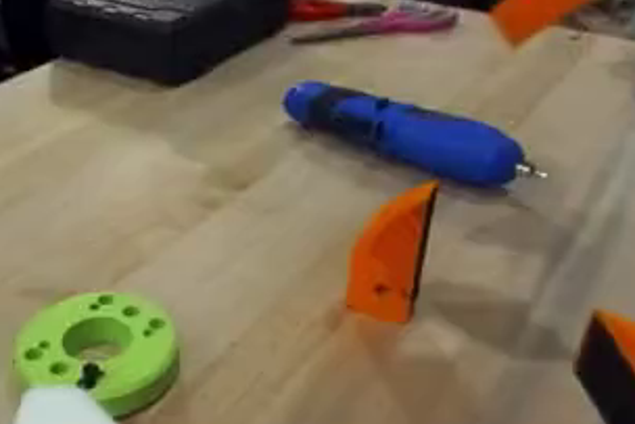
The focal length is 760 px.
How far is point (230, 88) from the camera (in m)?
0.734
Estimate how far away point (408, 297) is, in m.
0.444
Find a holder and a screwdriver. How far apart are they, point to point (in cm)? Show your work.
Holder: pixel (46, 356), depth ≈ 40.4 cm
Screwdriver: pixel (406, 130), depth ≈ 58.5 cm
Difference across the image ≈ 28.4 cm
Depth difference = 58.5 − 40.4 = 18.1 cm
Total distance = √(difference across the image² + depth difference²) = √(28.4² + 18.1²) = 33.7 cm
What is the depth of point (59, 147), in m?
0.641
